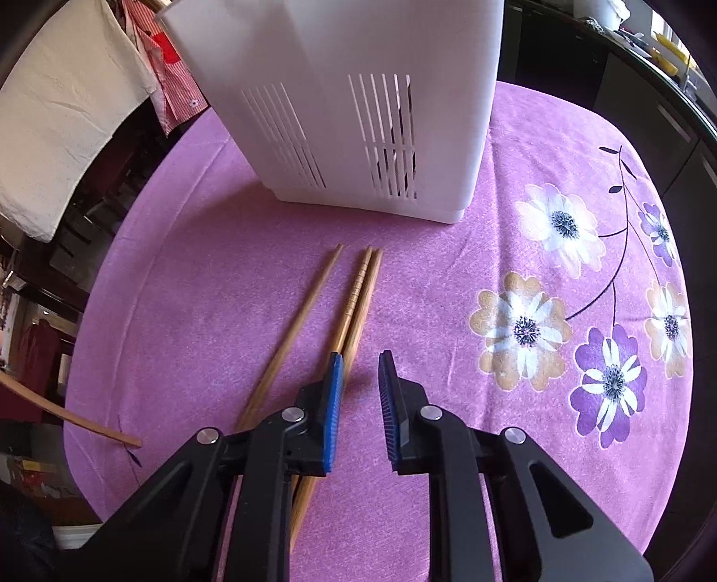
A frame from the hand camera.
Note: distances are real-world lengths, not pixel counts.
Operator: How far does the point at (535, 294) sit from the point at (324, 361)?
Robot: 12.2 centimetres
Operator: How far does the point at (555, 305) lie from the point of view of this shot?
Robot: 12.7 centimetres
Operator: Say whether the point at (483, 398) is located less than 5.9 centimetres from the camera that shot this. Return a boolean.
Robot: false
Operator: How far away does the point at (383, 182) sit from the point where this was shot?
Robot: 13.7 centimetres
